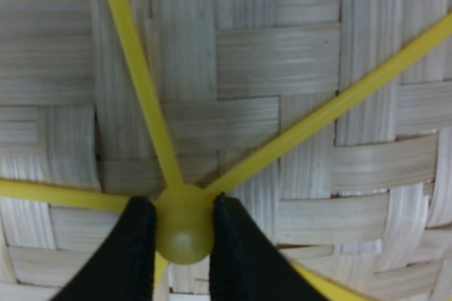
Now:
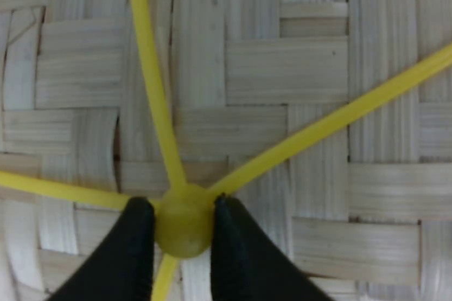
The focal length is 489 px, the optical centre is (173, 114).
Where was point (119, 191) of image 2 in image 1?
moved
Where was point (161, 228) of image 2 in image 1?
moved
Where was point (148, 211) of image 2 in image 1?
on the gripper
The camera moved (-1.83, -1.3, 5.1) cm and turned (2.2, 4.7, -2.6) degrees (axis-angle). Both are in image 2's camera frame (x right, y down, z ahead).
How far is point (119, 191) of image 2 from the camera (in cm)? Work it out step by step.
Same point in image 1: it moved, so can't triangulate
Depth by eye ≈ 12.0 cm
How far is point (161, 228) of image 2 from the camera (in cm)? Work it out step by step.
Same point in image 1: it moved, so can't triangulate
Depth by eye ≈ 10.7 cm
